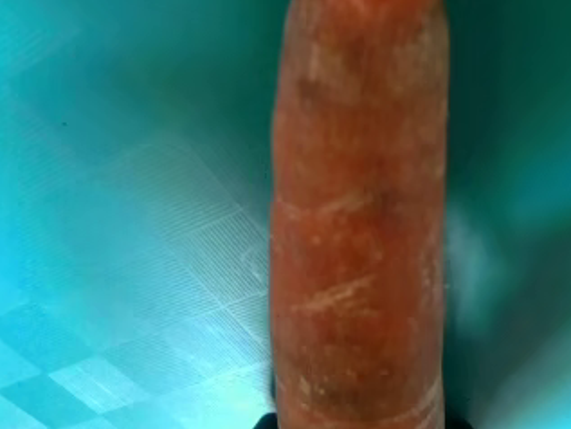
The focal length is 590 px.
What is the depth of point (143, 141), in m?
0.07
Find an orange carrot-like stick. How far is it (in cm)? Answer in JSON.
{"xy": [361, 96], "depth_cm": 5.4}
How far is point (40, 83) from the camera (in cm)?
6.5
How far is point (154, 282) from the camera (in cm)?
8.2
